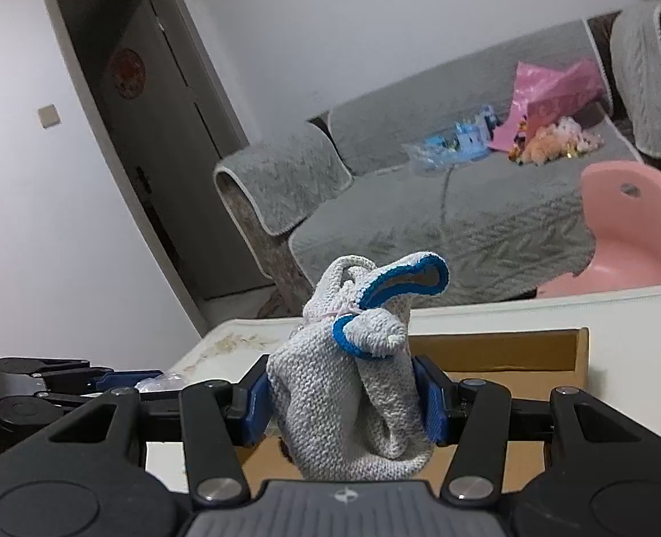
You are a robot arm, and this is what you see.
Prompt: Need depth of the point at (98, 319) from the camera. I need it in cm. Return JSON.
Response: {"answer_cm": 146.0}

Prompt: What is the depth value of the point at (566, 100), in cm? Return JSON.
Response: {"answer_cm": 103.2}

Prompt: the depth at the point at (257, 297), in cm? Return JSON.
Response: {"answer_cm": 243.8}

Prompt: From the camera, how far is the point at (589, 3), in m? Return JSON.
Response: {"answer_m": 1.092}

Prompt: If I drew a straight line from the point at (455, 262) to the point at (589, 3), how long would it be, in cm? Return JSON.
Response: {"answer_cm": 110.5}

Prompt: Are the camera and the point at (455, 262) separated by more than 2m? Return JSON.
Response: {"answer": false}

